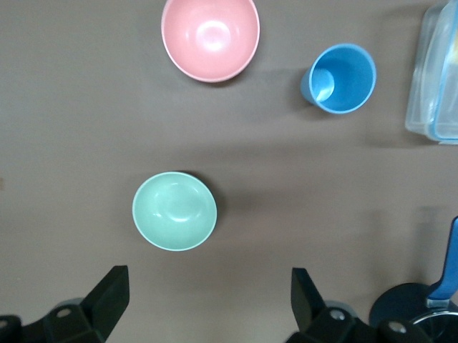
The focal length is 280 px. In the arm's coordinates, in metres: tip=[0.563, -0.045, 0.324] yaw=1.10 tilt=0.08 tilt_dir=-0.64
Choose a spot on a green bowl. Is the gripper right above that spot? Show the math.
Green bowl: at (174, 211)
Where the gripper would land: (225, 170)
Gap right in the image: about -0.090 m
Gap up in the image: about -0.074 m
Image right, in the arm's axes = (cos(yaw), sin(yaw)) = (cos(1.10), sin(1.10)) = (0.454, 0.891)
Image up, in the arm's axes = (-sin(yaw), cos(yaw)) = (-0.891, 0.454)
Move = gap right * image right + gap up * image up = -0.090 * (0.454, 0.891) + (-0.074) * (-0.891, 0.454) = (0.025, -0.114) m
Goal = tip + move = (0.563, -0.045) + (0.025, -0.114) = (0.588, -0.159) m
Distance to move = sqrt(0.025^2 + (-0.114)^2) = 0.117 m
Lined up (within 0.02 m)? 0.117 >= 0.02, so no
